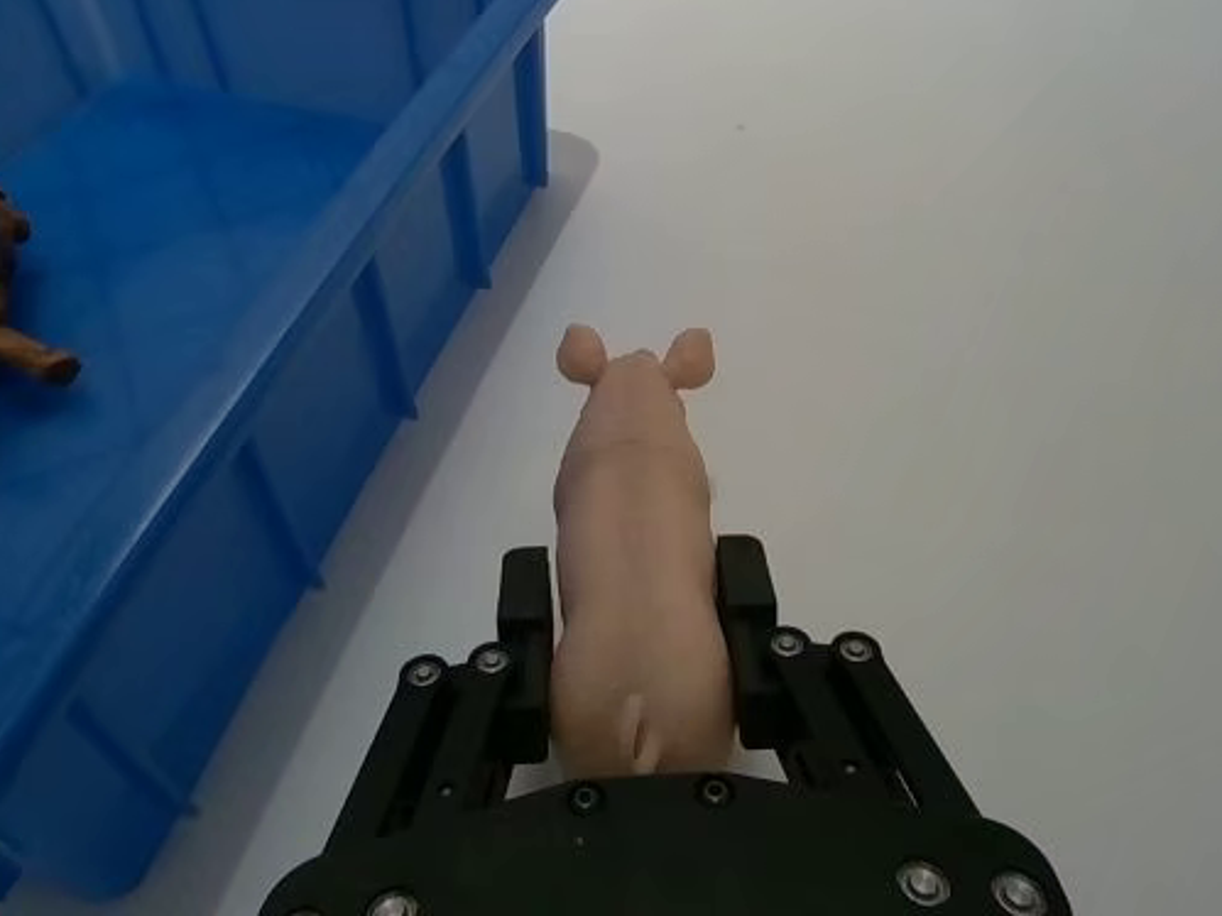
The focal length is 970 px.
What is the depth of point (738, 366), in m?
0.25
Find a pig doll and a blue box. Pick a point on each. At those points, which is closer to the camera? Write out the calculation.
Pig doll: pixel (640, 682), depth ≈ 14.6 cm
Blue box: pixel (253, 101), depth ≈ 32.2 cm
Comparison: 14.6 < 32.2
Closer to the camera: pig doll
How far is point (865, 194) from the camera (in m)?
0.30
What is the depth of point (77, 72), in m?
0.32
